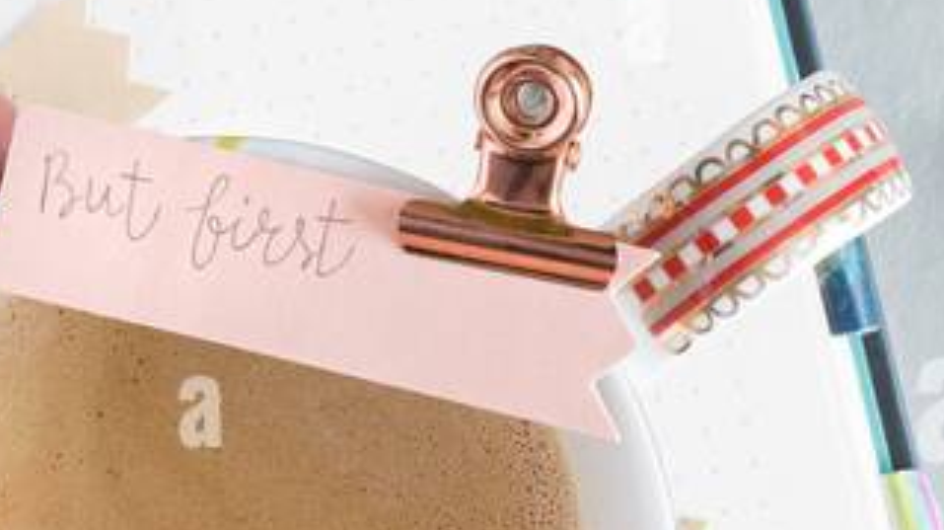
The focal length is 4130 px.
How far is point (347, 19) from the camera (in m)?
0.479
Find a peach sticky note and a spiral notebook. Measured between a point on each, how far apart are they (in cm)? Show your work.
Peach sticky note: at (291, 276), depth ≈ 36.5 cm
Spiral notebook: at (211, 48), depth ≈ 47.9 cm
Difference in the image plane ≈ 1.4 cm
Depth difference = 47.9 − 36.5 = 11.4 cm
Total distance = √(difference in the image plane² + depth difference²) = √(1.4² + 11.4²) = 11.5 cm
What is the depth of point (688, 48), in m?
0.479
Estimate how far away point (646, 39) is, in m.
0.478
